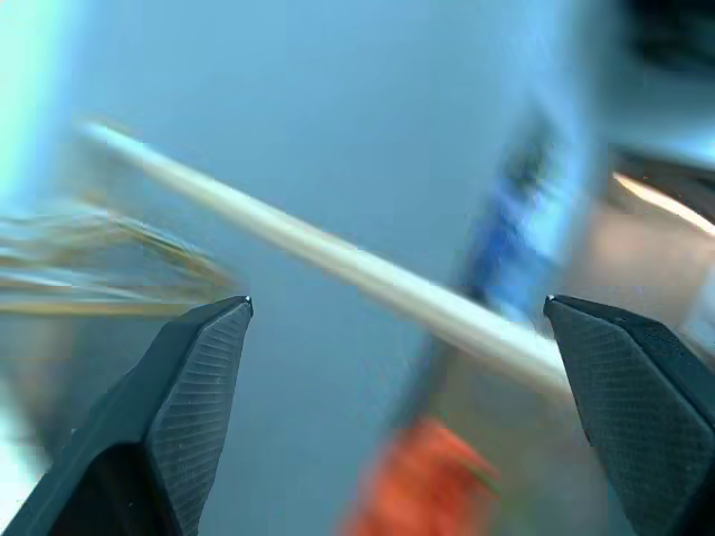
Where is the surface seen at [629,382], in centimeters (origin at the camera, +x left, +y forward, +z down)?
(-4.6, 7.3, 1.9)

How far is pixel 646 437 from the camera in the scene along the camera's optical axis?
0.221ft

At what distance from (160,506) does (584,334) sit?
80 mm

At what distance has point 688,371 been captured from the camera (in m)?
0.067

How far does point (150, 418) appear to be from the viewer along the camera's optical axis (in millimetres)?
60

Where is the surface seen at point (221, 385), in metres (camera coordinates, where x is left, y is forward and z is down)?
(0.026, 0.087, 0.024)

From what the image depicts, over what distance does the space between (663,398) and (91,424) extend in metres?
0.083

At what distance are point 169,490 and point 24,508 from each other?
0.017 m

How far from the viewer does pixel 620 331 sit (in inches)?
3.03

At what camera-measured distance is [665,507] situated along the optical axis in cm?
6.4

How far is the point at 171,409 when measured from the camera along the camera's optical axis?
0.211 ft

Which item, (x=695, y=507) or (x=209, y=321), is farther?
(x=209, y=321)

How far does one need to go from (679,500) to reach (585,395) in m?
0.024

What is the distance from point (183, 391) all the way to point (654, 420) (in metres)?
0.072

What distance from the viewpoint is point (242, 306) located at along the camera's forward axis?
0.328 feet

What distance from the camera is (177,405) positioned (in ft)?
0.215

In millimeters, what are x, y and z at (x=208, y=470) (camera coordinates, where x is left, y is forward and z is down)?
(26, 77, 36)

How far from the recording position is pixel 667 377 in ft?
0.216
